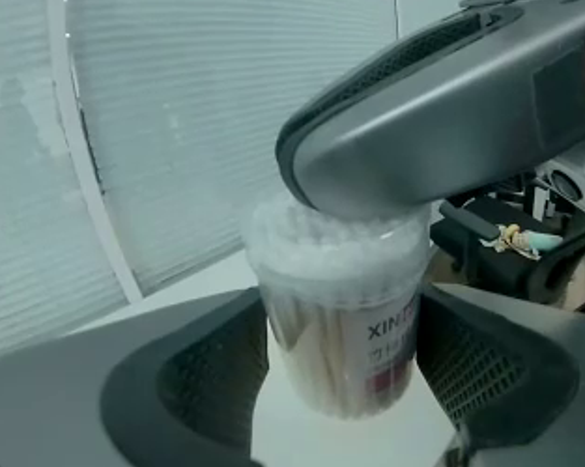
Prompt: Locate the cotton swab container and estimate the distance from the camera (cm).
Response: 333,303, 7.1 cm

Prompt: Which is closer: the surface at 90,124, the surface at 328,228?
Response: The surface at 328,228 is nearer.

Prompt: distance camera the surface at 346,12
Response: It's about 67.6 cm away.

